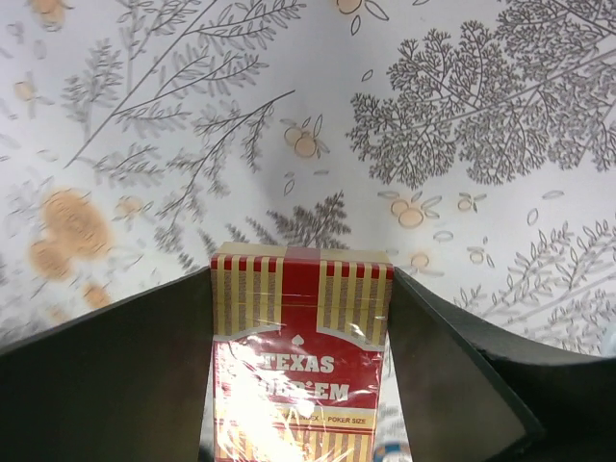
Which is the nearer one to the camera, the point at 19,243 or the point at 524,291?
the point at 524,291

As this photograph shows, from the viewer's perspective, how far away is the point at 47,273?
0.830ft

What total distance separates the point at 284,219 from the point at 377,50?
0.09 meters

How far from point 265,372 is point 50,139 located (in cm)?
17.2

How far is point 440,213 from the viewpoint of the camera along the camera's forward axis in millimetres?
175

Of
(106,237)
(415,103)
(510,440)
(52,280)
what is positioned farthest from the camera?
(52,280)

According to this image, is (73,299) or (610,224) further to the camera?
(73,299)

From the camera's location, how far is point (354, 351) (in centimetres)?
13.7

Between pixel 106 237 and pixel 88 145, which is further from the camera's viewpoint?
pixel 106 237

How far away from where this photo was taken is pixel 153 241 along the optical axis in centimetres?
22.0

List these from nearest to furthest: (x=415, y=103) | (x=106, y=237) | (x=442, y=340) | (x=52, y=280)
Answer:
(x=442, y=340)
(x=415, y=103)
(x=106, y=237)
(x=52, y=280)

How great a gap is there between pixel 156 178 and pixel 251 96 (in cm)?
7.1

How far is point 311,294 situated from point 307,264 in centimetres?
1.1

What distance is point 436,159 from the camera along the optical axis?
16.5 centimetres

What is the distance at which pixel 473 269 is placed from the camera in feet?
0.60

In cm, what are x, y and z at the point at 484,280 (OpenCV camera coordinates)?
(8.8, 2.4, 18.6)

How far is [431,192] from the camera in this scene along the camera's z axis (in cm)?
17.2

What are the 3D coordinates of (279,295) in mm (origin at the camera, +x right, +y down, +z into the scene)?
(-9, 22, 132)

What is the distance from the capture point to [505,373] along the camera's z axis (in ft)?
0.21

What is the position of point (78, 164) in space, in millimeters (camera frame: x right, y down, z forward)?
(-126, -38, 206)

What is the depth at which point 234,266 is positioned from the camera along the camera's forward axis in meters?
0.13

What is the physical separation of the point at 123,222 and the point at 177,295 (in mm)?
127
